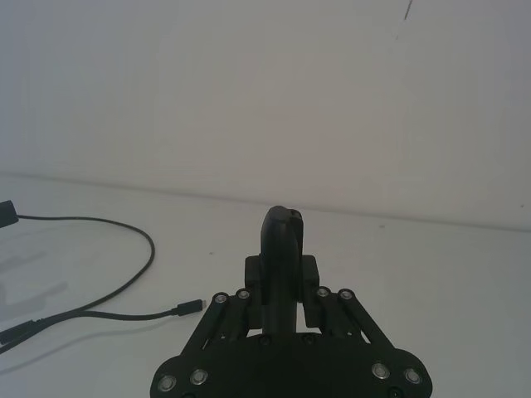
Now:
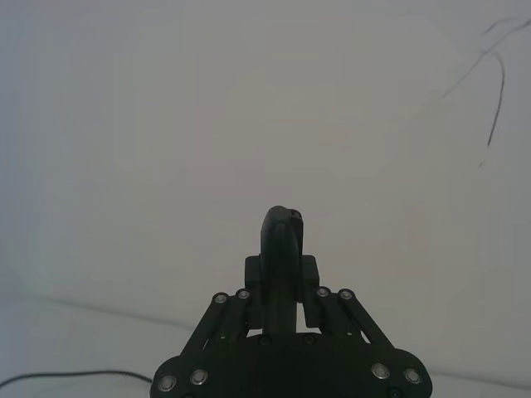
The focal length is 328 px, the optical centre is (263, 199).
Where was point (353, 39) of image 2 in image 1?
out of view
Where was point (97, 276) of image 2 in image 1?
[66, 132]
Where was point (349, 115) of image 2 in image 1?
out of view
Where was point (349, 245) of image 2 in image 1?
[292, 99]
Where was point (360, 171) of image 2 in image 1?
[304, 27]
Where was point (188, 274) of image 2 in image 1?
[152, 128]
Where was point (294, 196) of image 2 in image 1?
[247, 51]
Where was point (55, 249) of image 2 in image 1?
[19, 105]
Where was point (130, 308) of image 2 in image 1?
[100, 162]
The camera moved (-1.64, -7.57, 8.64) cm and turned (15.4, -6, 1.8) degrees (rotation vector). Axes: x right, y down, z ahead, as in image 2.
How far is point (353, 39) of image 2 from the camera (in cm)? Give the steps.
Same point in image 1: out of view, so can't triangulate
Depth: about 33.9 cm
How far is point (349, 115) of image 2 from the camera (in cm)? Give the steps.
Same point in image 1: out of view, so can't triangulate
Depth: about 36.4 cm
